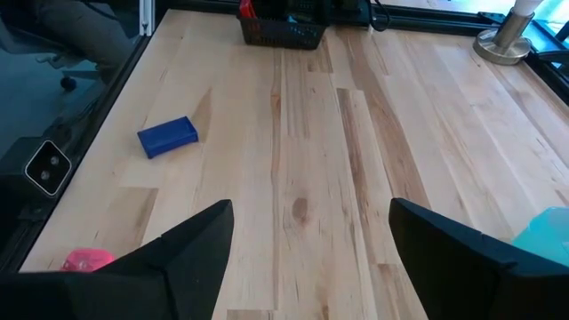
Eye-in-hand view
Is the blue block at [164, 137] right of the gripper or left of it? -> left
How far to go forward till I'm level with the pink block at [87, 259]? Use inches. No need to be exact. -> 3 in
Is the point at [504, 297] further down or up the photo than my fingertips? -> down
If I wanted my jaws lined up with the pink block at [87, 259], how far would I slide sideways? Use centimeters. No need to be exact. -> left by 17 cm
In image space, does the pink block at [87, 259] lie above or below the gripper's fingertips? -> below
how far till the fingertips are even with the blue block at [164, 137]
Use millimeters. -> 232 mm
